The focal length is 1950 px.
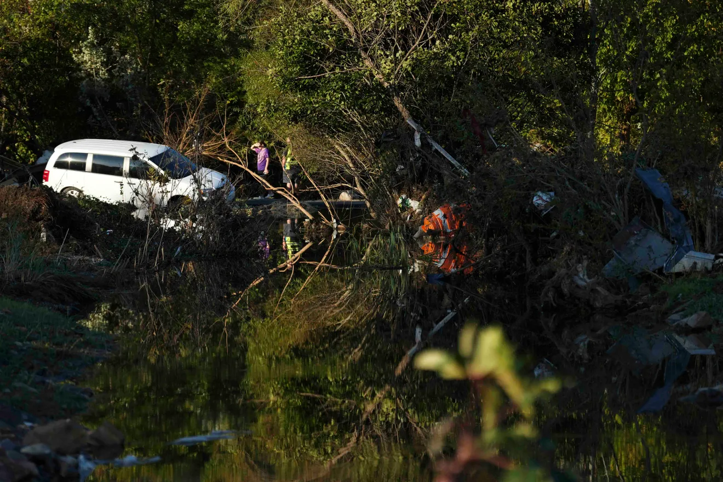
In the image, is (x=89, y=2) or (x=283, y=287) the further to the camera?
(x=89, y=2)

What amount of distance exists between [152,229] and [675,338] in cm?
1632

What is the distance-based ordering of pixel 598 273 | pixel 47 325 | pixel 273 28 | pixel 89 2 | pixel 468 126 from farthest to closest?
pixel 89 2 → pixel 273 28 → pixel 468 126 → pixel 598 273 → pixel 47 325

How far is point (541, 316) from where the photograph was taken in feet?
73.7

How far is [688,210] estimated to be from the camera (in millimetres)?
23828

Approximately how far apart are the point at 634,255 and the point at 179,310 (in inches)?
218

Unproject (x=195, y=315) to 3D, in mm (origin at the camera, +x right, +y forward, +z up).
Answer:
(-1981, 23250, -884)

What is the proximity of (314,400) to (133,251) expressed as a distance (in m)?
19.5

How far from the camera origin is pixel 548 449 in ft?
11.4

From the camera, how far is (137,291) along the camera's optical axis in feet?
89.4

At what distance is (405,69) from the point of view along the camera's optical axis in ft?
127

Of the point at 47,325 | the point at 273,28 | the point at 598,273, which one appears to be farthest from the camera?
the point at 273,28

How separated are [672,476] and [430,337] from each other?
9.57 meters

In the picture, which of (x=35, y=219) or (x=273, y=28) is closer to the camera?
(x=35, y=219)

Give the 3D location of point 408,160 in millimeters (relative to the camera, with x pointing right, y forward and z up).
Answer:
(852, 35094, 1453)

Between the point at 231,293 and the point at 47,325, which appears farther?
the point at 231,293

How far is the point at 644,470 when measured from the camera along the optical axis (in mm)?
10578

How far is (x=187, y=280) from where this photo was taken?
2953 centimetres

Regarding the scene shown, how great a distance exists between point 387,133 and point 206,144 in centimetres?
338

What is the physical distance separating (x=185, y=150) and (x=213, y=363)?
20613 mm

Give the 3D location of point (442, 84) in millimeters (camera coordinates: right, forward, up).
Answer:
(1613, 38687, 3112)

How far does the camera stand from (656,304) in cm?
2133

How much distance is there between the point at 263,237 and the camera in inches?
1591
